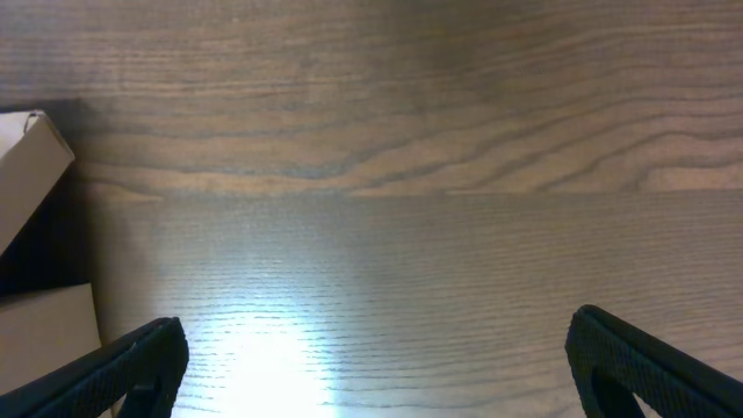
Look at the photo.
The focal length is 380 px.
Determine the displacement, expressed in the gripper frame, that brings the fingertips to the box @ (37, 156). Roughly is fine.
The box @ (37, 156) is 0.22m to the left, 0.00m up and 0.16m forward.

